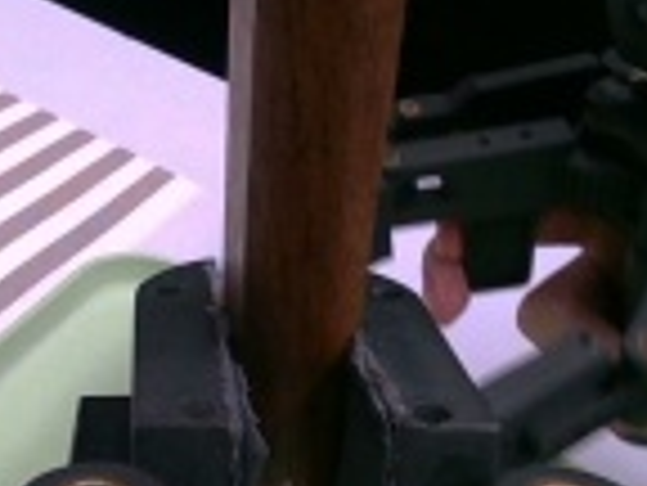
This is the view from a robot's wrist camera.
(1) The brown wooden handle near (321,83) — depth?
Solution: Approximately 7.8 centimetres.
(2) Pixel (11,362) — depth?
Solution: Approximately 31.8 centimetres.
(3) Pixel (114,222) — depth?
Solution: Approximately 41.6 centimetres.
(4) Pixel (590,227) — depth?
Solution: Approximately 27.8 centimetres.
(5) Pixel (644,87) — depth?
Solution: Approximately 24.9 centimetres.
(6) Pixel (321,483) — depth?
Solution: Approximately 9.6 centimetres.
